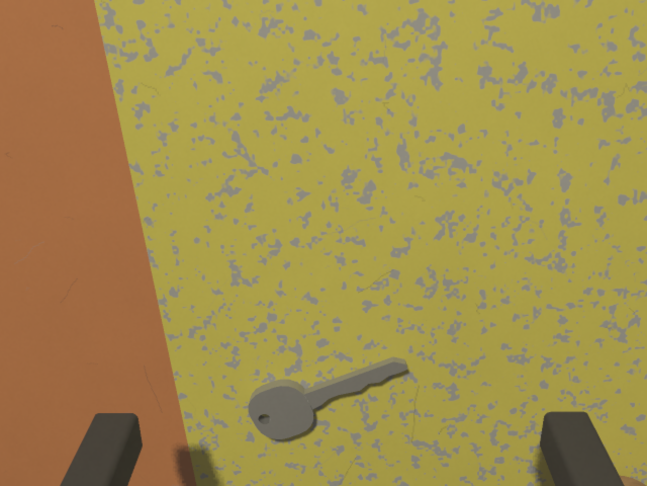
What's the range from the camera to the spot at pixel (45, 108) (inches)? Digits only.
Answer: 7.3
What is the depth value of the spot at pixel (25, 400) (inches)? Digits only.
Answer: 8.8
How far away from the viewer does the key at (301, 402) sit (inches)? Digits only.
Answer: 8.5
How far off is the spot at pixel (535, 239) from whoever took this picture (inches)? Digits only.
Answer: 7.7
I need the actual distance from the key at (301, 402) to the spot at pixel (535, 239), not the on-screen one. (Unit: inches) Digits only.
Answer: 3.5
